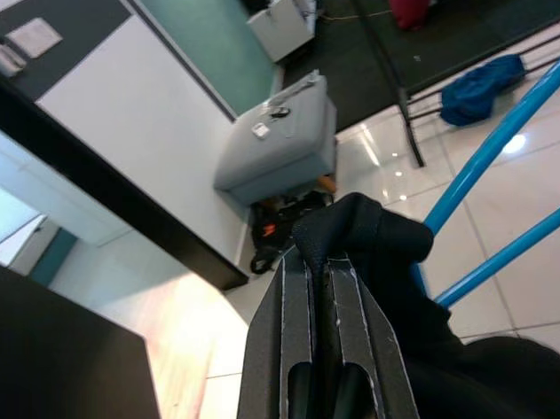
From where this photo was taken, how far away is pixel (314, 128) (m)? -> It's roughly 1.234 m from the lens.
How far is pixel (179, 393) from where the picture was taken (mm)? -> I'd estimate 1184 mm.
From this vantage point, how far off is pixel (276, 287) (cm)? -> Somewhere near 8.2 cm.
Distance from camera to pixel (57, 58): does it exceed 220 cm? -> No.
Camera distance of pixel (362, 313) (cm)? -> Looks like 7.2 cm.
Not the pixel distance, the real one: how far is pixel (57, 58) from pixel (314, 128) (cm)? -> My estimate is 79.2 cm.
